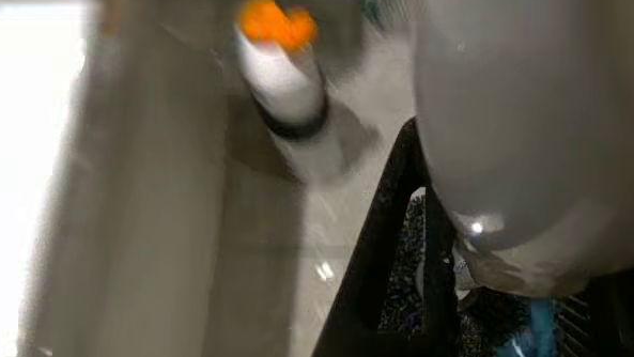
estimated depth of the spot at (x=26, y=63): 34.9cm.
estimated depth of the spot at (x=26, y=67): 34.8cm.
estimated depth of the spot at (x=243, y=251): 73.2cm.
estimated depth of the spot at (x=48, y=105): 34.2cm.
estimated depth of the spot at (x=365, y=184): 74.3cm.
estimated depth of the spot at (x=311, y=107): 56.1cm.
